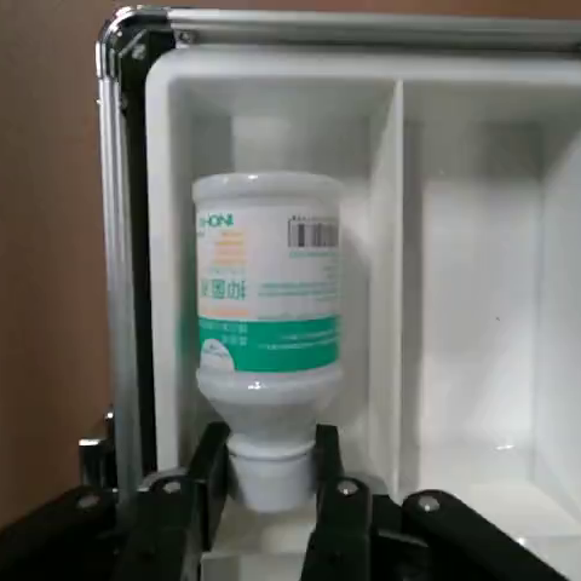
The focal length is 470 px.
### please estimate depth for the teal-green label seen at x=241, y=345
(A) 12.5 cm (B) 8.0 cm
A

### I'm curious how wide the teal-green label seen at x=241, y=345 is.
1.3 cm

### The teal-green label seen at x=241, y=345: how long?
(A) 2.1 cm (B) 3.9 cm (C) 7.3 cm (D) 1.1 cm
B

